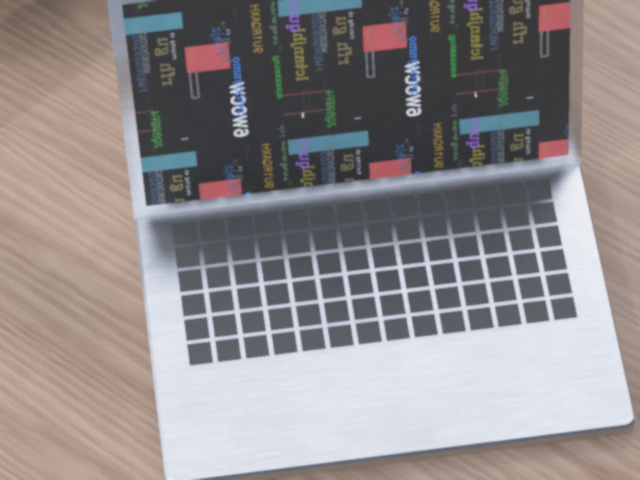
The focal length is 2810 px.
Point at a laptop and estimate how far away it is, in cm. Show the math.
Position in the image: (364, 231)
Opposite edges: (138, 245), (586, 191)
Apparent size = √((586 − 138)² + (245 − 191)²) = 451 px
True size ≈ 31.2 cm
Depth = focal length × true size / apparent size = 2810 × 31.2 / 451 = 194.4 cm
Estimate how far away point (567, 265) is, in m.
1.915
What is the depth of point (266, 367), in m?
1.877
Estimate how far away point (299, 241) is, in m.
1.926
